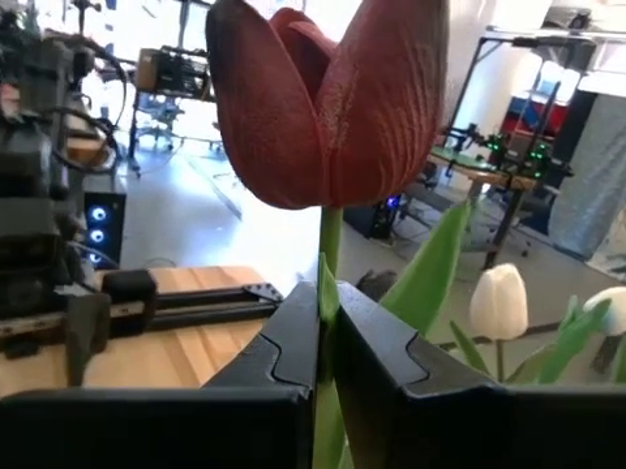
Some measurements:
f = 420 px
Q: what is distance of point [500, 51] to the camera
A: 206 cm B: 901 cm C: 431 cm
A: C: 431 cm
Q: Say the depth of point [201, 146].
A: 1035 cm B: 2131 cm C: 503 cm
A: C: 503 cm
Q: Give the range difference of point [385, 219] relative to point [175, 362].
A: 34 cm B: 152 cm C: 321 cm D: 72 cm
A: C: 321 cm
Q: Give the depth of point [618, 313] relative to the camera.
A: 67 cm B: 18 cm C: 128 cm D: 35 cm
A: D: 35 cm
Q: What's the camera depth reading for point [497, 172]?
A: 579 cm B: 189 cm C: 108 cm D: 331 cm
A: D: 331 cm
Q: More than 20 cm between the camera and point [295, 160]?
A: No B: Yes
A: A: No
